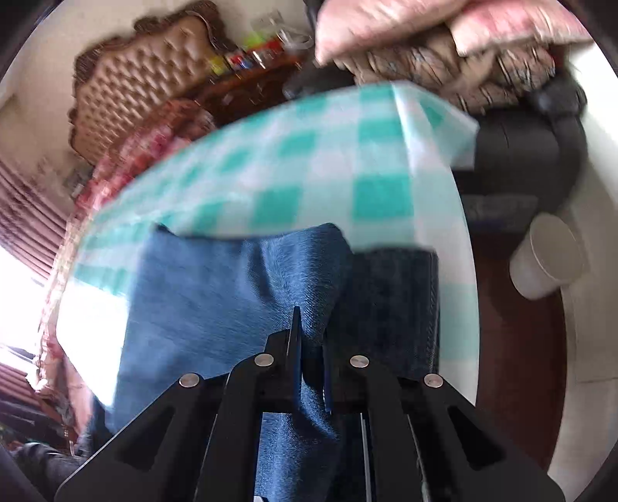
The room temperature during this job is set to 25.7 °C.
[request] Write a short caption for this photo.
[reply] Gripper handling dark blue fabric on a table
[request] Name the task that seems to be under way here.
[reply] Folding a piece of fabric
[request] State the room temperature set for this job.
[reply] 25.7 °C
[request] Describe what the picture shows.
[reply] A black gripper is at a dark blue piece of fabric on a table with a checked cover, with cushions, a tufted headboard and a white bin in the room behind.
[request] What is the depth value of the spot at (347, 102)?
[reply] about 32.4 centimeters
